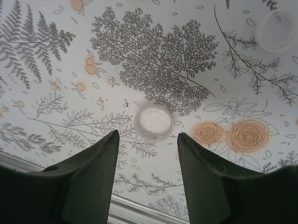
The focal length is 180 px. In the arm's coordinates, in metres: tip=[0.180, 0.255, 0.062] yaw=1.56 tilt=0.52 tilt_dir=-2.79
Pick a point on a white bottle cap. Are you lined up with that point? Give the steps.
White bottle cap: at (153, 122)
Where the gripper would land: (158, 111)
Gap right in the picture ≈ -0.005 m
Gap up in the picture ≈ -0.013 m
Picture right, in the arm's axes = (cos(yaw), sin(yaw)) = (cos(1.56), sin(1.56)) = (0.011, 1.000)
Picture up, in the arm's axes = (-sin(yaw), cos(yaw)) = (-1.000, 0.011)
Move = gap right · picture right + gap up · picture up = -0.005 · (0.011, 1.000) + (-0.013) · (-1.000, 0.011) = (0.013, -0.005) m
Target = tip + move = (0.180, 0.255) + (0.013, -0.005) = (0.193, 0.250) m
Distance to move = √(0.013² + (-0.005)²) = 0.014 m
Lined up (within 0.02 m)? 0.014 < 0.02, so yes
